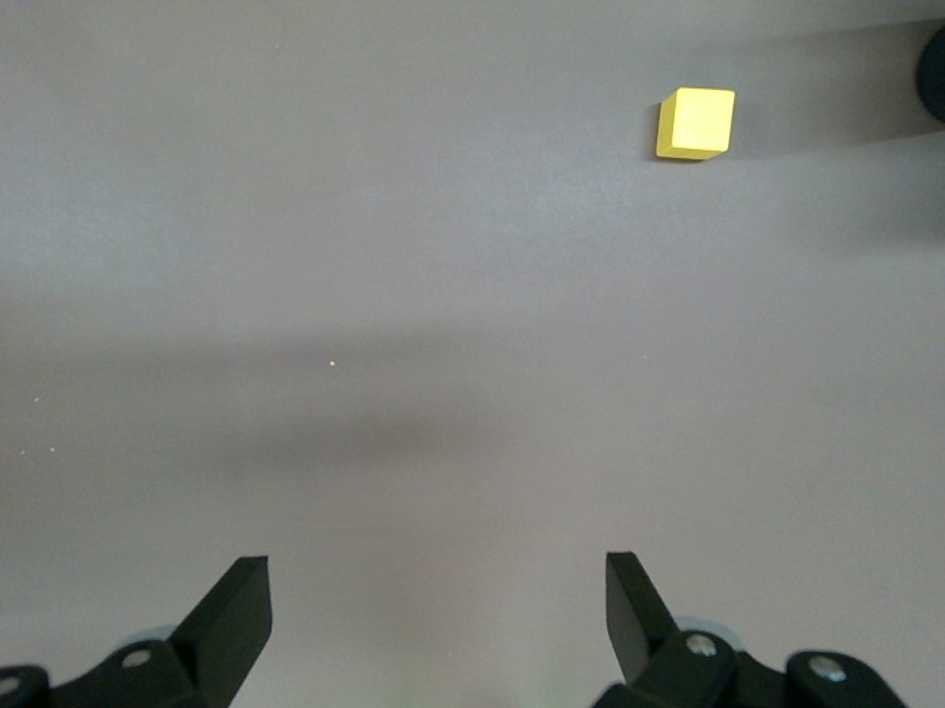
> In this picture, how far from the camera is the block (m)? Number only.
0.487
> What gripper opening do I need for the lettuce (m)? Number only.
not visible
